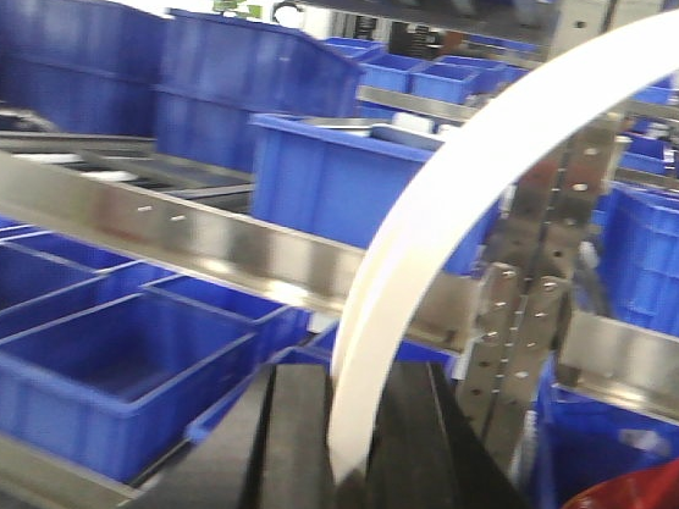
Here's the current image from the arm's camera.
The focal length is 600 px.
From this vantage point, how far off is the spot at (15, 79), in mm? 1374 mm.
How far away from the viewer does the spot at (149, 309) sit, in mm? 1646 mm.
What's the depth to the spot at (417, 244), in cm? 9 cm.
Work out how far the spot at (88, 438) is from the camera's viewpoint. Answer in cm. 117 cm.
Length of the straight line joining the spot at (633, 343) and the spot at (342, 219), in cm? 41 cm.
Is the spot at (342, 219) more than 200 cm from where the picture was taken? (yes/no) No.
